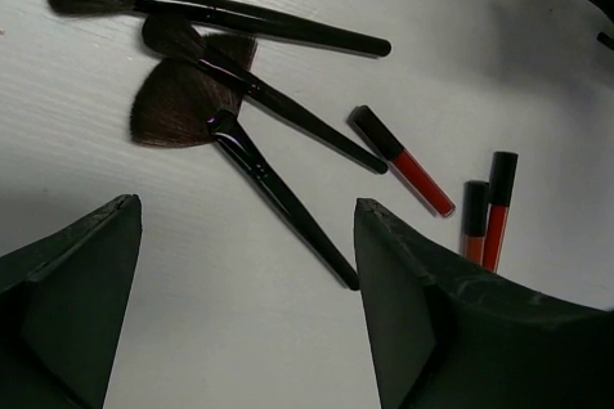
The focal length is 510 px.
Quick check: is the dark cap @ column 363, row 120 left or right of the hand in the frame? right
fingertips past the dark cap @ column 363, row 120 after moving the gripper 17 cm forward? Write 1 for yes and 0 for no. 1
